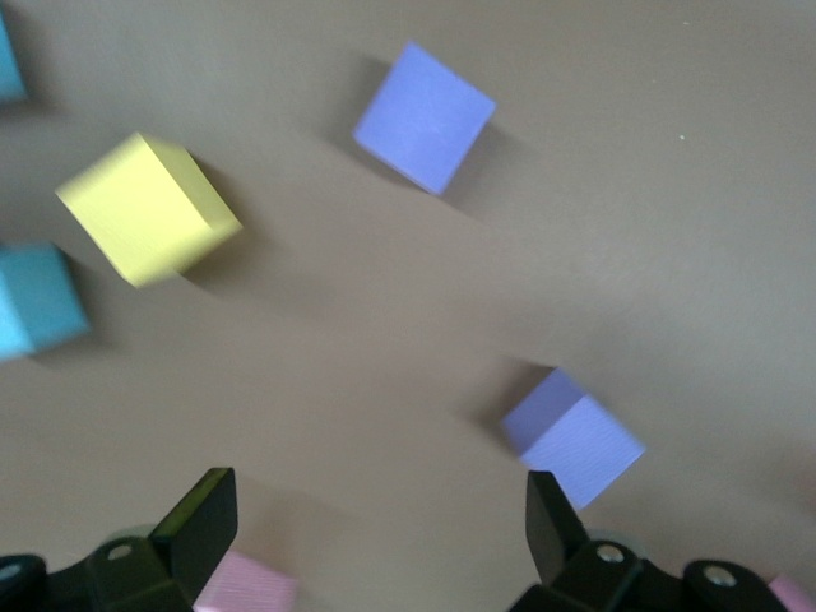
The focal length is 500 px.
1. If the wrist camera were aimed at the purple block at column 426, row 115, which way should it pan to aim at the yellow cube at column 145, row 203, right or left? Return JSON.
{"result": "left"}
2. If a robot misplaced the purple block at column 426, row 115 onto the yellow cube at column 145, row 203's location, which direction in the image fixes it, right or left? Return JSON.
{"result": "right"}
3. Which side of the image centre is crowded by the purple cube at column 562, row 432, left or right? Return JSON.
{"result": "right"}
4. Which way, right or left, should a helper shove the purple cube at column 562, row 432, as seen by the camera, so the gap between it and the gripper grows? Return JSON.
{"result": "right"}
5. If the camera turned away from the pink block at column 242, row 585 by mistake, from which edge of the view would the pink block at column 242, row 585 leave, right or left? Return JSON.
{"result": "left"}
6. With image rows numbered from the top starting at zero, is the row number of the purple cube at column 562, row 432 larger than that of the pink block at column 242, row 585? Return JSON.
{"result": "no"}
